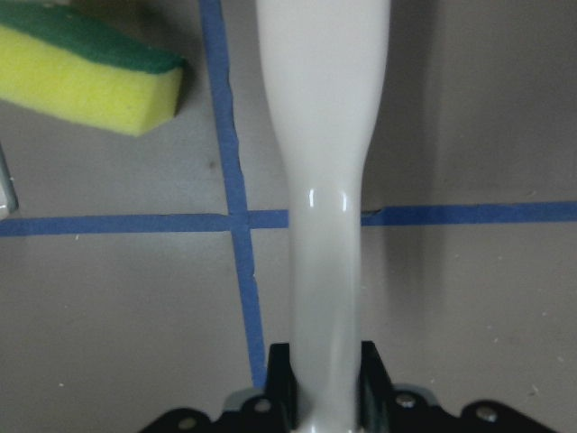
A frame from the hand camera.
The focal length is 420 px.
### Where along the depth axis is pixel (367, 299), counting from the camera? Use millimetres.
218

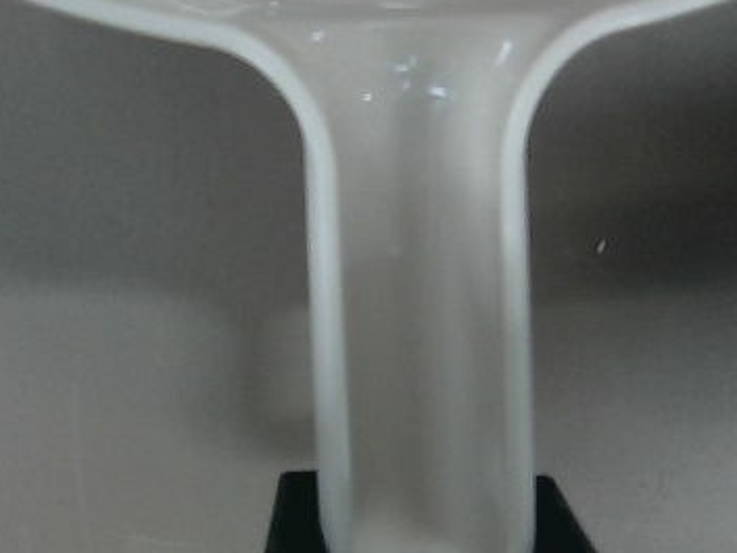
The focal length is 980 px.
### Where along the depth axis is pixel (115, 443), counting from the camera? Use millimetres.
227

